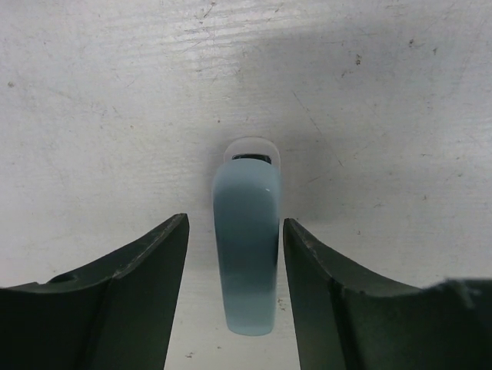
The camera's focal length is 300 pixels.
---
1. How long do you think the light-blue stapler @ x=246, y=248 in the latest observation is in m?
0.106 meters.
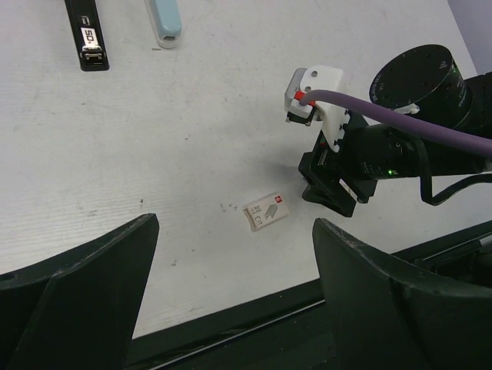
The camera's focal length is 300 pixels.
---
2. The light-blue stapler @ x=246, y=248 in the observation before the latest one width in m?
0.027 meters.
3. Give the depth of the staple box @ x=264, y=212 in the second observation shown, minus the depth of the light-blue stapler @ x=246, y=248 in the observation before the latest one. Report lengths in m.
0.249 meters.
